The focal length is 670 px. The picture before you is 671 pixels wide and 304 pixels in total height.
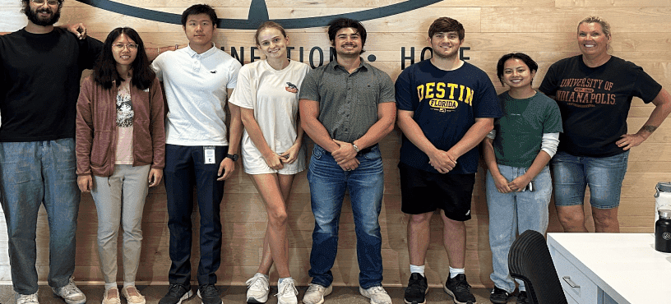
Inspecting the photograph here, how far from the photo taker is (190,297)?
4.12 m

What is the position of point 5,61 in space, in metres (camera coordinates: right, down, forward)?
(-1.86, -0.51, 3.67)

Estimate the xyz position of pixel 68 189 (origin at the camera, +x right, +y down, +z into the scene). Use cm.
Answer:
(-156, 22, 384)

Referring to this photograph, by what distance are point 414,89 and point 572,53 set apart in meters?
1.13

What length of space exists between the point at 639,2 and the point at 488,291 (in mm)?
2066

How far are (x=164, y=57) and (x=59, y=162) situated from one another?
86 cm

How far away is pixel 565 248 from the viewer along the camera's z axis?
266cm

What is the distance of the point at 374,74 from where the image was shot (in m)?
3.99

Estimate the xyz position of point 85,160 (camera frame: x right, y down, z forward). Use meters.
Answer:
(-1.44, 0.05, 3.80)

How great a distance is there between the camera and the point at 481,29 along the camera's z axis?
4329 mm

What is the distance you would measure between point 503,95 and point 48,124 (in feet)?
8.85

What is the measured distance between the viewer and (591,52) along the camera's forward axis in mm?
4086

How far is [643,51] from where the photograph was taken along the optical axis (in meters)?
4.39

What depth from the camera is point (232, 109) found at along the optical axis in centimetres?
399

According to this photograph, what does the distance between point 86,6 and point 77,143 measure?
3.21 feet

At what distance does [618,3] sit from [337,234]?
2297 millimetres

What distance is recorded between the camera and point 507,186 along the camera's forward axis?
4.12 m

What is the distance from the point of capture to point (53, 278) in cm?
400
